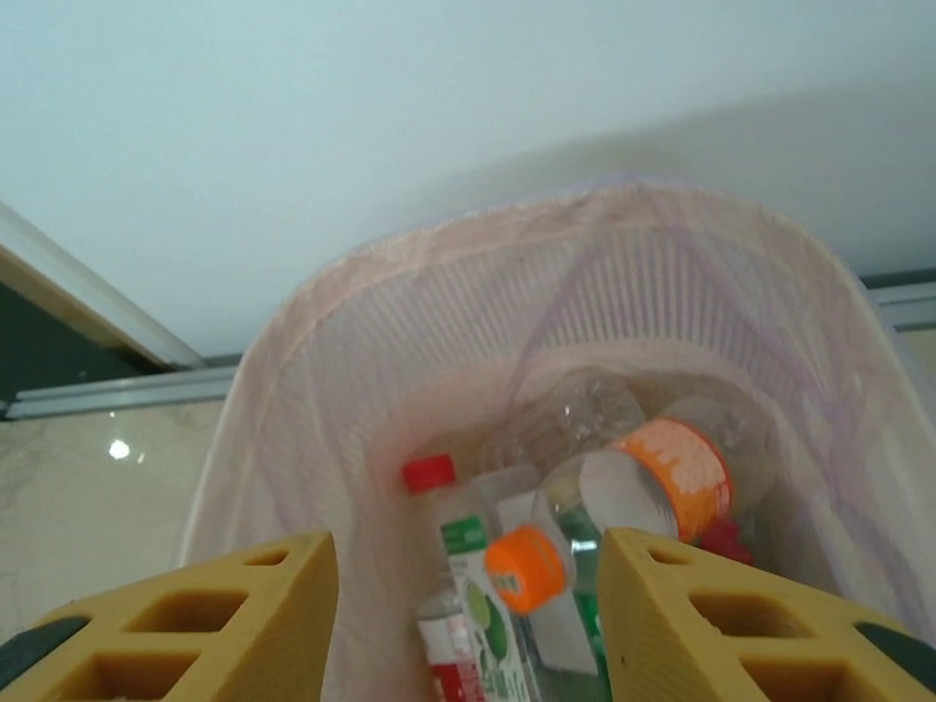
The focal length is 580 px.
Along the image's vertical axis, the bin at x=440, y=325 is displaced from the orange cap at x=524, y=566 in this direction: up.
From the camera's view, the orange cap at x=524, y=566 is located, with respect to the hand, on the right.
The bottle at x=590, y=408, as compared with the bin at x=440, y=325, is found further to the right in the image.
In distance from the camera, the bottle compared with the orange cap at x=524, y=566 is farther.
